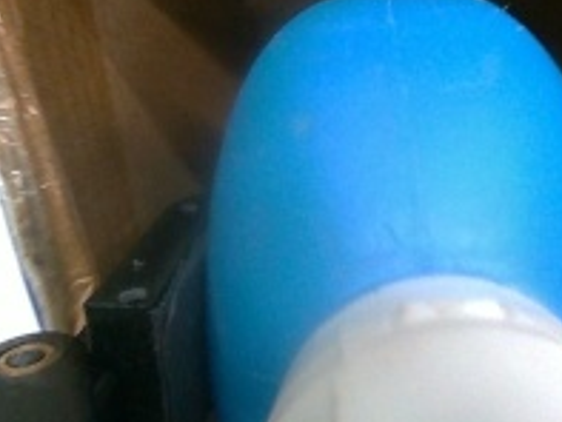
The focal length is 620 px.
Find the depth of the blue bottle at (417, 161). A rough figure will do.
7 centimeters

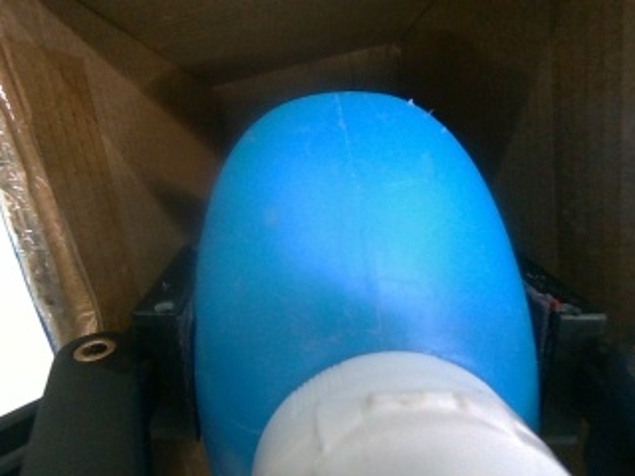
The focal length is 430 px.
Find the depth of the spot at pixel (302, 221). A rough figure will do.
7 centimeters

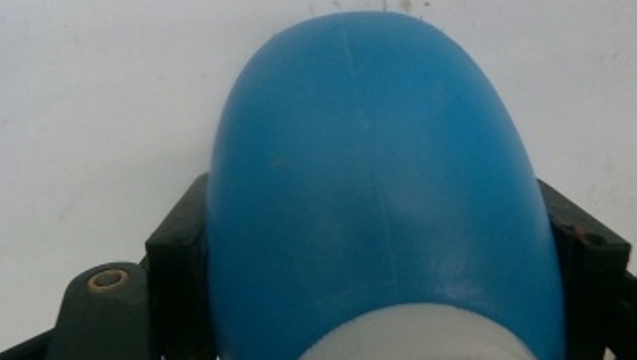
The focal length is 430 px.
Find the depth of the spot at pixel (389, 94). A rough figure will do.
8 centimeters

